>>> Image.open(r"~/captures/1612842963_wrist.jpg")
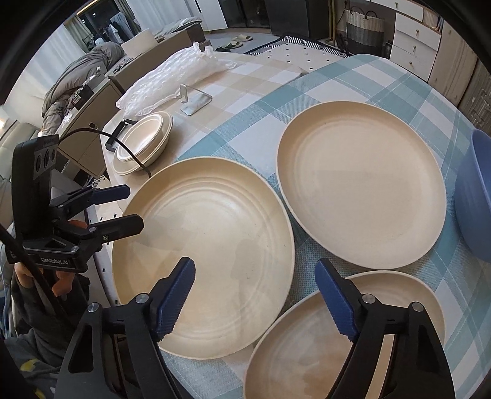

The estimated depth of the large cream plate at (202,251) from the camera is 19.3 cm.
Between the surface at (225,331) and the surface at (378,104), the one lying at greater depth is the surface at (378,104).
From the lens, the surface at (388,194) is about 17.6 cm away.
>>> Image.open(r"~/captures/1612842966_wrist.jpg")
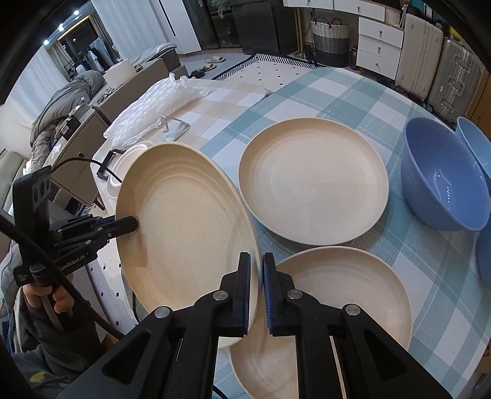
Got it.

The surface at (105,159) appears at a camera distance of 51.4 cm.
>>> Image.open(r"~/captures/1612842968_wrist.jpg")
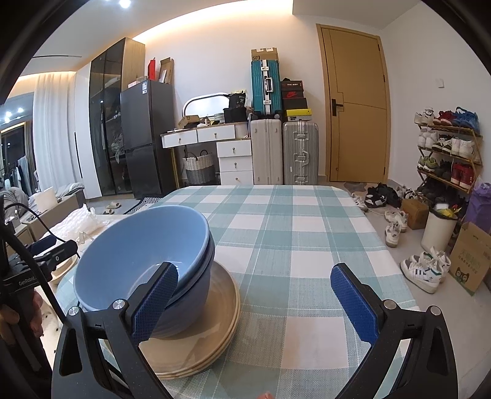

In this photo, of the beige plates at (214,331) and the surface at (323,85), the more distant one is the surface at (323,85).
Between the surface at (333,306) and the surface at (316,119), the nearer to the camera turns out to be the surface at (333,306).
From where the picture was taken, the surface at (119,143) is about 202.5 cm away.
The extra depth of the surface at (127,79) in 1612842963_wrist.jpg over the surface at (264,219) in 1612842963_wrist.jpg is 41.7 cm.
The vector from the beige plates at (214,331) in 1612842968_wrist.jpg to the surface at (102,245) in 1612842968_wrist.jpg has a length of 18.8 cm.
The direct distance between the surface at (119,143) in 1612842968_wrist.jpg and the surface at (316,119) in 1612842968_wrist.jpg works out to 266.7 cm.
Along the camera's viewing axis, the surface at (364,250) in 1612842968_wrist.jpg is 35.0 cm out.
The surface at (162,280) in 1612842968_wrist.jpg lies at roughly 9.3 cm from the camera.
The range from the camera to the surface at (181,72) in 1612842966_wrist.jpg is 122.7 cm.
